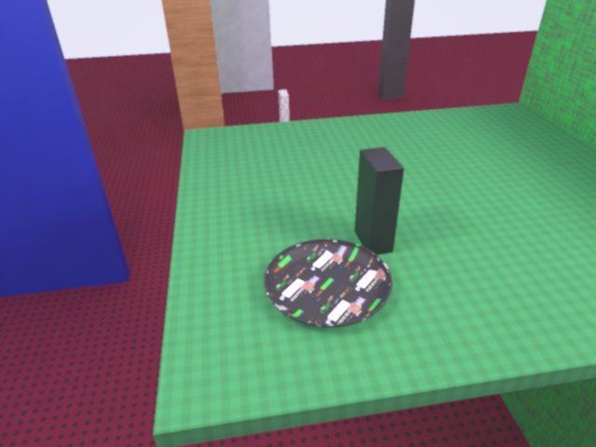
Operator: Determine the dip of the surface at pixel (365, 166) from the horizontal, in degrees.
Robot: 89
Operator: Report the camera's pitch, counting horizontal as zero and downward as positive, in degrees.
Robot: 35
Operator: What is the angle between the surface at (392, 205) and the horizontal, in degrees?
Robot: 90
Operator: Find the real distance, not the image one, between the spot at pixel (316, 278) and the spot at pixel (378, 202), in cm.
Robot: 13.1
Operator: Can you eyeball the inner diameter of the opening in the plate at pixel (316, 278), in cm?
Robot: 16.0
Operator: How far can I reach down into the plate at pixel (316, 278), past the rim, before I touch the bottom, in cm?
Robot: 1.4
